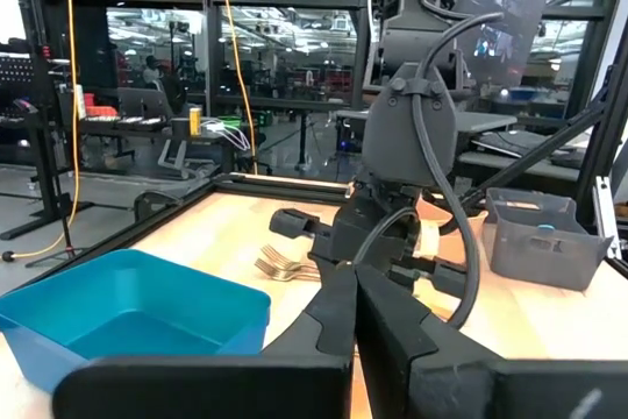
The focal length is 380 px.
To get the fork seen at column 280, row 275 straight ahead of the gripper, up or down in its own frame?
down

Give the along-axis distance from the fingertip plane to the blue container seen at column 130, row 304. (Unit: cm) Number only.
23.8

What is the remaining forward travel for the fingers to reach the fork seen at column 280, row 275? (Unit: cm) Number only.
33.1

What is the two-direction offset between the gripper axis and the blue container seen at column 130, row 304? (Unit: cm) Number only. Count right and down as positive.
(-20.5, 16.8)

